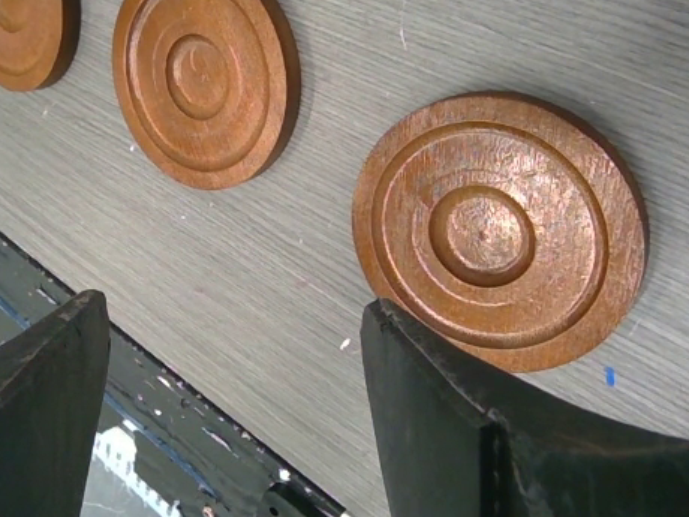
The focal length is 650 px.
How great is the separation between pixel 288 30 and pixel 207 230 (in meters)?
0.119

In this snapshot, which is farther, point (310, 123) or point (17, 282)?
point (17, 282)

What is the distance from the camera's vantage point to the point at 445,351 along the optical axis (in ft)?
0.366

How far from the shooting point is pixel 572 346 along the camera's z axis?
0.252 meters

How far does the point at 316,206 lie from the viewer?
0.300m

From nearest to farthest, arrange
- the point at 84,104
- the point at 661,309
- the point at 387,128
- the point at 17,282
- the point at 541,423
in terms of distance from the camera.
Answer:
1. the point at 541,423
2. the point at 661,309
3. the point at 387,128
4. the point at 84,104
5. the point at 17,282

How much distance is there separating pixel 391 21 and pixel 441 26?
0.79 inches

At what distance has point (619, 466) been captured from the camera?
52 millimetres

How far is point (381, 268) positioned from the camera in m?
0.282

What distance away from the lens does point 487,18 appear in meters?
0.235

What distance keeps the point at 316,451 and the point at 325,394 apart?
3.9cm

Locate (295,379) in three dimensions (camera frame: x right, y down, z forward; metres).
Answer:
(-0.027, 0.064, 0.346)

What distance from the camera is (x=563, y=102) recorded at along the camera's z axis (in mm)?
233

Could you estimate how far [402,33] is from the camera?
25.1 cm

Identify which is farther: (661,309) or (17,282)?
(17,282)

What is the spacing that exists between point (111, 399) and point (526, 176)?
0.333 m

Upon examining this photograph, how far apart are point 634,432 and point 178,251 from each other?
307 millimetres

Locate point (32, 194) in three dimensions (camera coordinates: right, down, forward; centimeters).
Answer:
(-21.2, -4.4, 41.3)

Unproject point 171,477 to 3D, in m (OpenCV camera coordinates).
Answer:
(-0.118, 0.149, 0.434)

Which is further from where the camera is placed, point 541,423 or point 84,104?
point 84,104

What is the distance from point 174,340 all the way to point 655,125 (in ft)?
0.915

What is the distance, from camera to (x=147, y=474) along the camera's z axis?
0.451 m

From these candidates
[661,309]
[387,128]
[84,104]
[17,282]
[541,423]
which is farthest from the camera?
[17,282]
